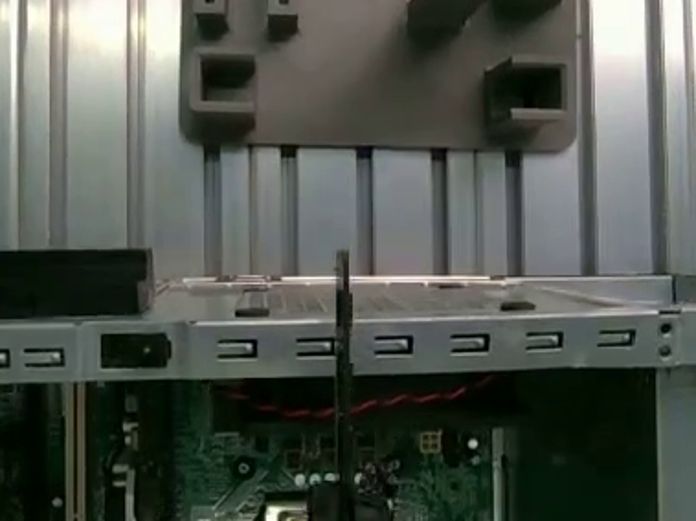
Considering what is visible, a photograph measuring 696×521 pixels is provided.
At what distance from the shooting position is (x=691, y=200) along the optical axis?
0.396m

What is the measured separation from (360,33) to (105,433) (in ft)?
0.769

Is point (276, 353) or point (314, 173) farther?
point (314, 173)

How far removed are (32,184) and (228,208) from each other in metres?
0.100

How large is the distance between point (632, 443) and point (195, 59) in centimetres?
23.5

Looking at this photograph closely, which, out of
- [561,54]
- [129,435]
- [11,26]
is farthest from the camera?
[561,54]

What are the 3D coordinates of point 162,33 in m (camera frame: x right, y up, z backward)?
(-0.095, 0.116, -0.361)

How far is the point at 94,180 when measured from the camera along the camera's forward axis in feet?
1.177

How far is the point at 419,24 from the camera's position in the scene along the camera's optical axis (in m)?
0.369

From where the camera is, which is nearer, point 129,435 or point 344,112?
point 129,435

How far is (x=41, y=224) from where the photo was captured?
1.168 feet

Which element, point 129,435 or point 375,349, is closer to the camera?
point 375,349

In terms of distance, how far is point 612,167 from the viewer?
1.282 feet

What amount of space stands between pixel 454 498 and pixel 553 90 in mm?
207

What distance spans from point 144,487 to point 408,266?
0.545ft

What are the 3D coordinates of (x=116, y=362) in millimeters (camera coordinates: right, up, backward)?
(-65, -28, -202)

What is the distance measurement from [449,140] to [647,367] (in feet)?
0.604

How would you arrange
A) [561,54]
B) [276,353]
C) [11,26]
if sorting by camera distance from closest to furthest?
[276,353] → [11,26] → [561,54]

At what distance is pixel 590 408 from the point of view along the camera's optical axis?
28.4 centimetres

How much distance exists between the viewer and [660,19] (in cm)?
39.1

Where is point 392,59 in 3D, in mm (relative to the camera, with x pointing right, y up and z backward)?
(23, 103, -371)

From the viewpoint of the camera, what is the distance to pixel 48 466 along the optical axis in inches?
13.66

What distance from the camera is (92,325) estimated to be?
0.200m
